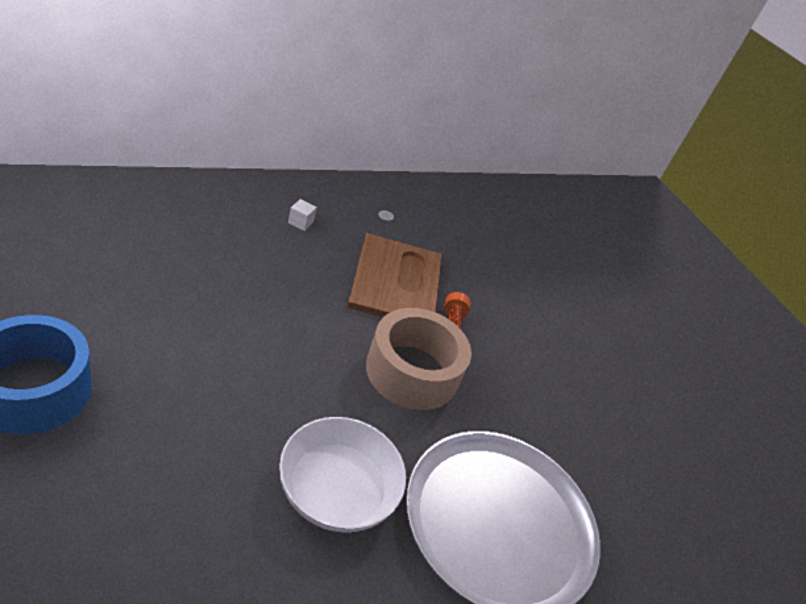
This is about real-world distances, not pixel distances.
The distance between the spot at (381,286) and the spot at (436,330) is 11cm.
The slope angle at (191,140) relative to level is 90 degrees.
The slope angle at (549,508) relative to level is 0 degrees.
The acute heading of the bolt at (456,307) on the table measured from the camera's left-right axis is 80 degrees.
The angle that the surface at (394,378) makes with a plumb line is 0 degrees.
